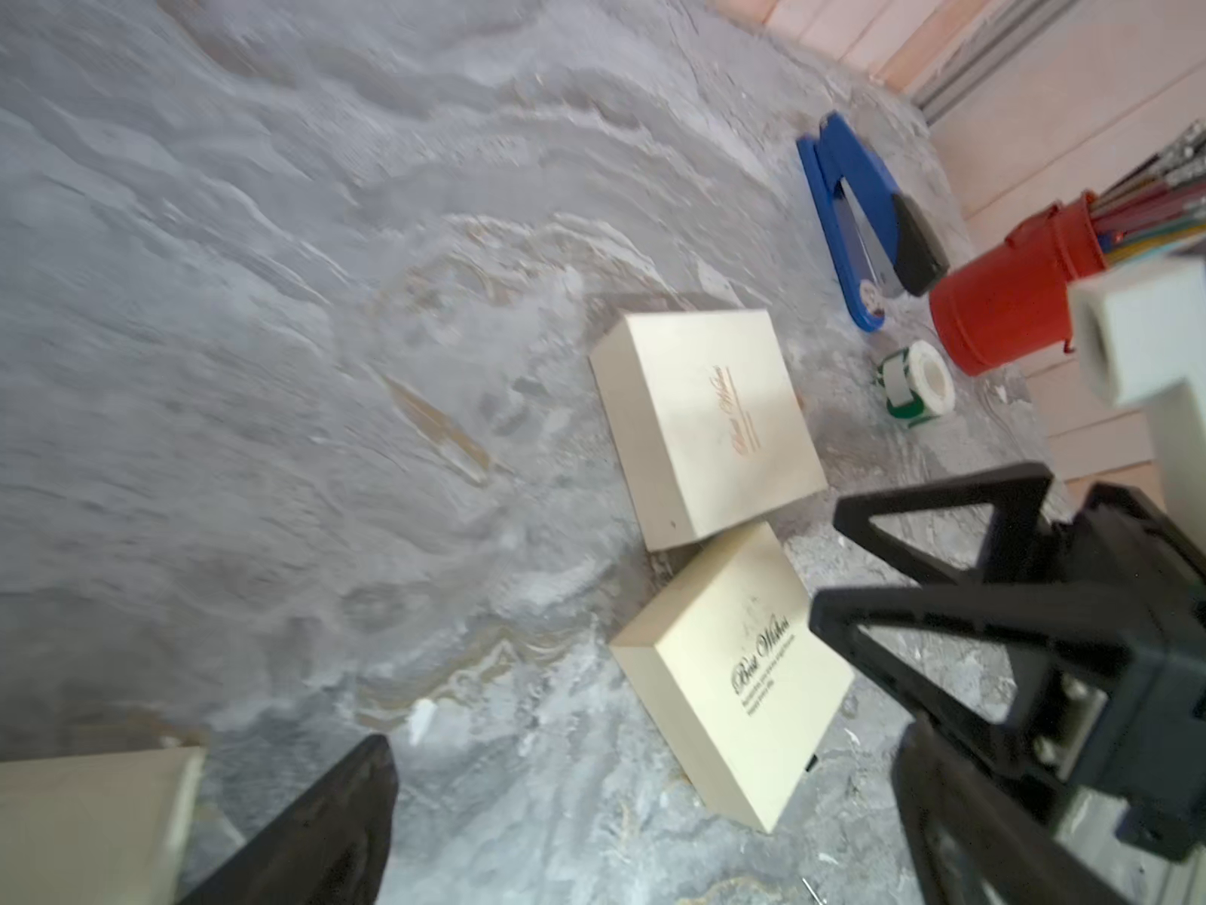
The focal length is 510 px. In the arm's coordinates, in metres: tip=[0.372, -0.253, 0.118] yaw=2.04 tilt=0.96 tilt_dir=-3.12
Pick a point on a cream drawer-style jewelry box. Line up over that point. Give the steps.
Cream drawer-style jewelry box: at (705, 416)
Spot straight below the gripper: (490, 713)
Gap right in the picture ≈ 0.069 m
Gap up in the picture ≈ 0.107 m
Picture right, in the arm's axes = (cos(yaw), sin(yaw)) = (cos(2.04), sin(2.04)) = (-0.452, 0.892)
Picture up, in the arm's axes = (-sin(yaw), cos(yaw)) = (-0.892, -0.452)
Move = gap right * picture right + gap up * picture up = 0.069 * (-0.452, 0.892) + 0.107 * (-0.892, -0.452) = (-0.127, 0.013) m
Goal = tip + move = (0.372, -0.253) + (-0.127, 0.013) = (0.245, -0.240) m
Distance to move = sqrt((-0.127)^2 + 0.013^2) = 0.128 m
Already lined up (within 0.02 m)? 0.128 >= 0.02, so no
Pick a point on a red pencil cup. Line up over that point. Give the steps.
Red pencil cup: at (1001, 303)
Spot straight below the gripper: (490, 713)
Gap right in the picture ≈ 0.355 m
Gap up in the picture ≈ 0.262 m
Picture right, in the arm's axes = (cos(yaw), sin(yaw)) = (cos(2.04), sin(2.04)) = (-0.452, 0.892)
Picture up, in the arm's axes = (-sin(yaw), cos(yaw)) = (-0.892, -0.452)
Move = gap right * picture right + gap up * picture up = 0.355 * (-0.452, 0.892) + 0.262 * (-0.892, -0.452) = (-0.394, 0.198) m
Goal = tip + move = (0.372, -0.253) + (-0.394, 0.198) = (-0.022, -0.055) m
Distance to move = sqrt((-0.394)^2 + 0.198^2) = 0.441 m
Already lined up (within 0.02 m)? 0.441 >= 0.02, so no
